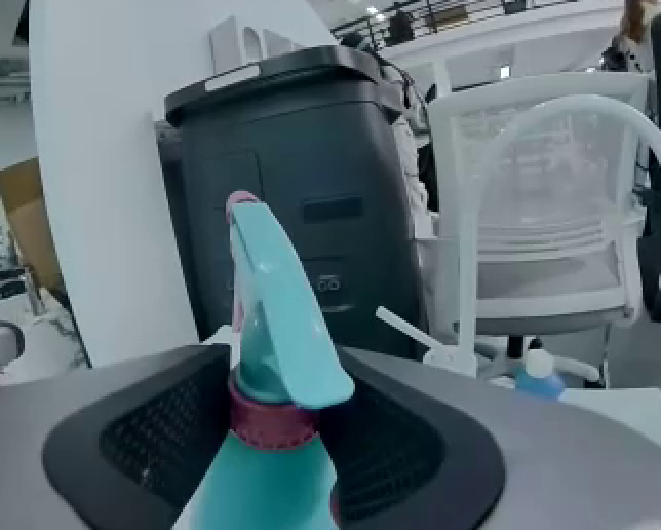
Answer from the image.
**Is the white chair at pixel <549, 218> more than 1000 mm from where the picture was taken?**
No

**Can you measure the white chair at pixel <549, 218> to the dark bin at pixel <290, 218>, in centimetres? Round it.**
I get 56 cm.

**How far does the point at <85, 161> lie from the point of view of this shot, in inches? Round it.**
It's roughly 19 in from the lens.

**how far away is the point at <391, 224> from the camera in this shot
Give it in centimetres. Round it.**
65 cm from the camera.

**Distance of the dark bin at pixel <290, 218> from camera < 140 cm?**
Yes

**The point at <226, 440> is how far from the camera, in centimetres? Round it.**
Estimated at 10 cm.

